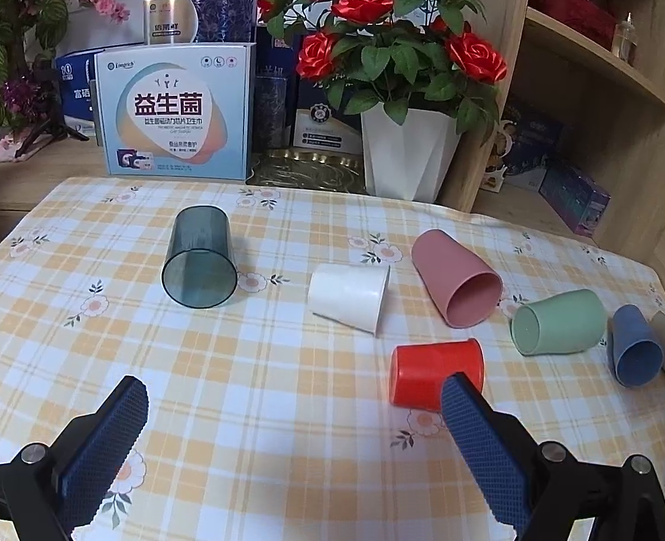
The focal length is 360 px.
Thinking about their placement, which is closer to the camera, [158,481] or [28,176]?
[158,481]

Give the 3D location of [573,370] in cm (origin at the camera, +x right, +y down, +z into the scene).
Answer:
(27.8, 11.1, 33.9)

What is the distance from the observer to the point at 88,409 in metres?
0.221

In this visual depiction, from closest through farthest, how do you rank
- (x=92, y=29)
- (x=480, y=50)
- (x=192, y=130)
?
1. (x=480, y=50)
2. (x=192, y=130)
3. (x=92, y=29)

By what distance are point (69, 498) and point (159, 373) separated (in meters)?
0.231

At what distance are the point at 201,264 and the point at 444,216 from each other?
37.7 centimetres

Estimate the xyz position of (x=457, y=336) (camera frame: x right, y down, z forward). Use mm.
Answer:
(129, 67, 354)

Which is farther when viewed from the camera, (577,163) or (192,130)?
(577,163)

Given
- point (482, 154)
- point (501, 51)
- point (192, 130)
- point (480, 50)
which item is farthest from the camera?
point (192, 130)

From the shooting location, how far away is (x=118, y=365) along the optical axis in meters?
0.259

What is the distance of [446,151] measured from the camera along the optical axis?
492 mm

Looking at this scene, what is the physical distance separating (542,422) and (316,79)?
0.460 meters

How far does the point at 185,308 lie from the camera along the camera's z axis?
1.063 ft

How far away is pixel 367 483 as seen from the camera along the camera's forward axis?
22.7 cm

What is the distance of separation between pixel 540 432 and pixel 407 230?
0.311 meters

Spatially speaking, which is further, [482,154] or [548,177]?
[548,177]

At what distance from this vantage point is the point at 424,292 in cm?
40.1

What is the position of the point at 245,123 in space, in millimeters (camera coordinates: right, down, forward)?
(-135, -234, 534)

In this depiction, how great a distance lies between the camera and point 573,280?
1.590 ft

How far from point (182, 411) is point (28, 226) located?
1.241 feet

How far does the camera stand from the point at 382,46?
359 millimetres

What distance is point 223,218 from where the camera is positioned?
0.355m

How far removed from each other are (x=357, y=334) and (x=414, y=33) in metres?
0.344
